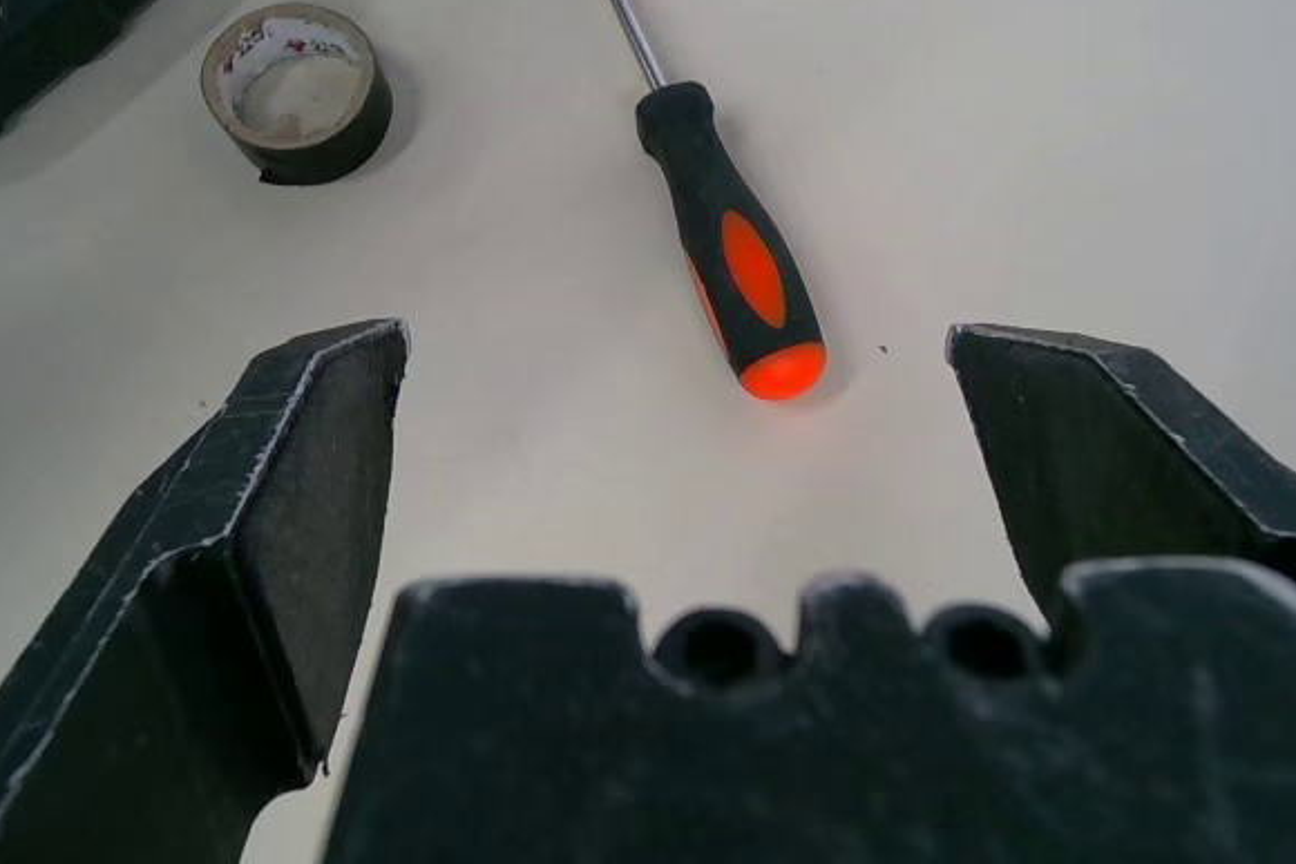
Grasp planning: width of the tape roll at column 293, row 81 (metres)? It measures about 0.05 metres.
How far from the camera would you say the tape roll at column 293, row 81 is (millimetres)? Around 264 millimetres.
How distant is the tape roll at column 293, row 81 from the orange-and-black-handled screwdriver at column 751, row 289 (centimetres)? That's roughly 15 centimetres.
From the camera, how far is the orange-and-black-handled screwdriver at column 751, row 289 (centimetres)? Somewhere near 23 centimetres.
